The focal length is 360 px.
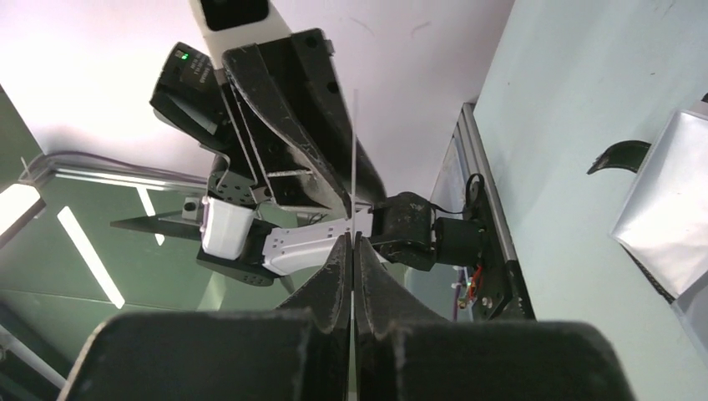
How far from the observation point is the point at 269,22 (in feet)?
0.763

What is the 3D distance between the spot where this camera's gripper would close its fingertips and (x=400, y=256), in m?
0.311

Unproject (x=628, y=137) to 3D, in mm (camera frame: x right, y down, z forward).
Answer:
(195, -45, 256)

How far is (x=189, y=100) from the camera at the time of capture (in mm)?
275

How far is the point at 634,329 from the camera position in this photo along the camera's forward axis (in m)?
0.229

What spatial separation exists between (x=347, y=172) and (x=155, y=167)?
29.18 inches

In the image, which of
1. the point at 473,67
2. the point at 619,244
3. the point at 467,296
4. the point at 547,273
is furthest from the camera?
the point at 473,67

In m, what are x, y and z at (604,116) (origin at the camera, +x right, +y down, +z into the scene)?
(0.197, -0.067, 0.285)

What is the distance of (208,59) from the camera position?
0.283 metres

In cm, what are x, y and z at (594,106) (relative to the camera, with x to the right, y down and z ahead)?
(19.9, -7.9, 29.9)

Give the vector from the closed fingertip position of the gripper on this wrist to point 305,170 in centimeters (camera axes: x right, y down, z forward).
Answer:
(-2.8, -3.5, 6.0)

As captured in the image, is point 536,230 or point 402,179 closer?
point 536,230

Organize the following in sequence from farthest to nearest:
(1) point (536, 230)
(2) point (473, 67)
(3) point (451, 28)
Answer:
1. (2) point (473, 67)
2. (3) point (451, 28)
3. (1) point (536, 230)

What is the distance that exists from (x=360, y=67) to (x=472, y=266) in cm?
39.3

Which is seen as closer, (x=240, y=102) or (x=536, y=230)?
(x=240, y=102)

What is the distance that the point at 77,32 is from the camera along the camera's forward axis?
603 mm

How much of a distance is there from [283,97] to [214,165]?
178 mm

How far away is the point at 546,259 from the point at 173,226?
0.648 m

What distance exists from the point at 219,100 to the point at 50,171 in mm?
831

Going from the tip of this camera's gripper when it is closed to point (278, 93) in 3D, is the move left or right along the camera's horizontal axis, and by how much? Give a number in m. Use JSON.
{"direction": "left", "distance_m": 0.044}

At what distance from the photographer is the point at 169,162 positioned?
30.69 inches

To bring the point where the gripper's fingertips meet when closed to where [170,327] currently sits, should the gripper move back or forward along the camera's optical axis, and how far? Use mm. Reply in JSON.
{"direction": "back", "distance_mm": 117}

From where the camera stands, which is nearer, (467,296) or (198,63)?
(198,63)

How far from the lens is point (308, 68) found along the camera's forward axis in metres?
0.218

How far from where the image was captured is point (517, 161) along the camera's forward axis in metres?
0.432

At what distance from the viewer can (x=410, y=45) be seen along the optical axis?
0.607 m
